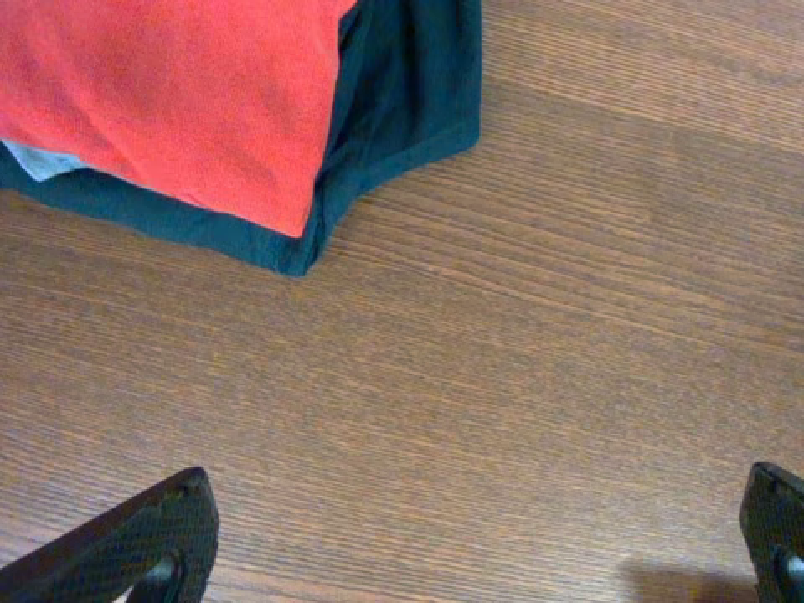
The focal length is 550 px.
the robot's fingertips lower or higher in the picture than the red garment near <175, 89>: lower
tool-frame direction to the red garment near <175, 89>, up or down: up
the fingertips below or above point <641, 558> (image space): above
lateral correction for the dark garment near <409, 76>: left
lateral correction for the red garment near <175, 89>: left
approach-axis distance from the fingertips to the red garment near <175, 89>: 10 cm
